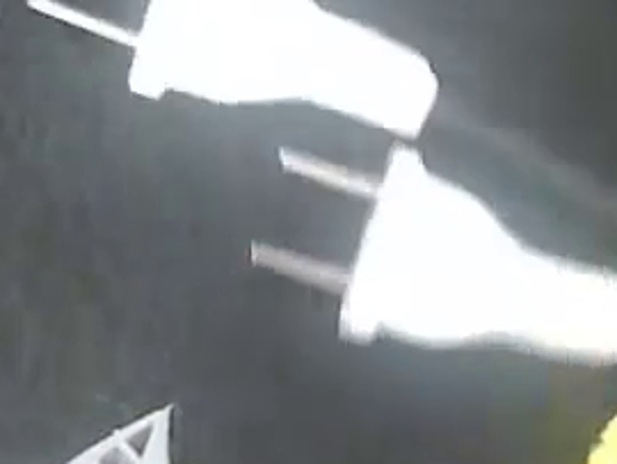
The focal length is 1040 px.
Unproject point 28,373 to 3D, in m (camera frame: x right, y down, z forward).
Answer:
(-0.038, 0.019, 0.140)

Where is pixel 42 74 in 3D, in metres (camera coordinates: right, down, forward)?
(-0.035, -0.021, 0.137)

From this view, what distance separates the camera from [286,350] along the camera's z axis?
144 millimetres

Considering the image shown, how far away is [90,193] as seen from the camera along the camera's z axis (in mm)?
139

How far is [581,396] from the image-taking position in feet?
0.487

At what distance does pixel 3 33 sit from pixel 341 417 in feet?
0.226

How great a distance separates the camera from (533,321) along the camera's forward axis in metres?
0.146

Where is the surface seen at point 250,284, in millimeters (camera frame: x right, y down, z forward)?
(-8, 7, 142)

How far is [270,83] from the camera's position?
13.7 cm

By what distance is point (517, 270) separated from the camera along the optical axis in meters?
0.145

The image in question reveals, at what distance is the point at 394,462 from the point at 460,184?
0.041 metres

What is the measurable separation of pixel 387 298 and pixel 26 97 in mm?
55

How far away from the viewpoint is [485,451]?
0.148 metres

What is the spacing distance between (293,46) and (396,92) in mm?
15

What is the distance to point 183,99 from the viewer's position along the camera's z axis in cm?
13.8

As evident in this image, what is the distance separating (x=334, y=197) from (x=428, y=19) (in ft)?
0.087

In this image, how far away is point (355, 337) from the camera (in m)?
0.144

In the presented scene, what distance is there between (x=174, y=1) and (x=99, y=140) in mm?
21
